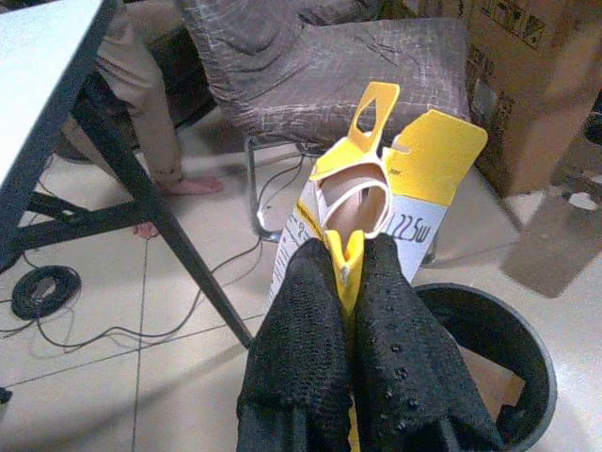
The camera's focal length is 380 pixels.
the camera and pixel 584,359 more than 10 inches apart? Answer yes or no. yes
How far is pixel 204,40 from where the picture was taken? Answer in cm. 66.3
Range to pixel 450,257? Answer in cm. 95.6
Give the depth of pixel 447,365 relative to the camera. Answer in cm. 6.1
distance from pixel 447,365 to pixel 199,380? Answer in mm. 893
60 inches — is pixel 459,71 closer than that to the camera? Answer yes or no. yes
